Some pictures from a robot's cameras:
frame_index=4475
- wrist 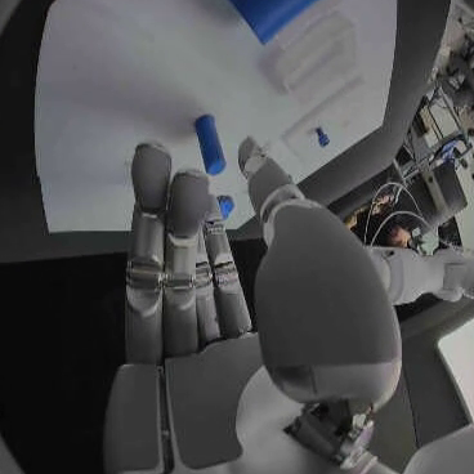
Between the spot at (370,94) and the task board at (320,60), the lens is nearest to the task board at (320,60).
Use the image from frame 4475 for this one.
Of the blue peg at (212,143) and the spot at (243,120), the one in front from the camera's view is the blue peg at (212,143).
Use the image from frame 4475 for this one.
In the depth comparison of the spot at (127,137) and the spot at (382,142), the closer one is the spot at (127,137).
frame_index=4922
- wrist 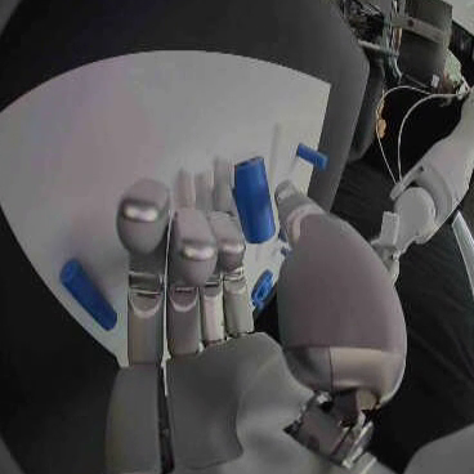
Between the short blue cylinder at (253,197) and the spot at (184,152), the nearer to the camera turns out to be the spot at (184,152).
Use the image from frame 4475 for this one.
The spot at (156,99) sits 4.1 inches from the camera.
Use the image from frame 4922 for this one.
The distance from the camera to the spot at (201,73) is 3.8 inches.
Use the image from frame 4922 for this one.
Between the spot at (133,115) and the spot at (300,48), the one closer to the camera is the spot at (133,115).
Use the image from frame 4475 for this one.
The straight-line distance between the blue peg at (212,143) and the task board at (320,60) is 4.4 inches.
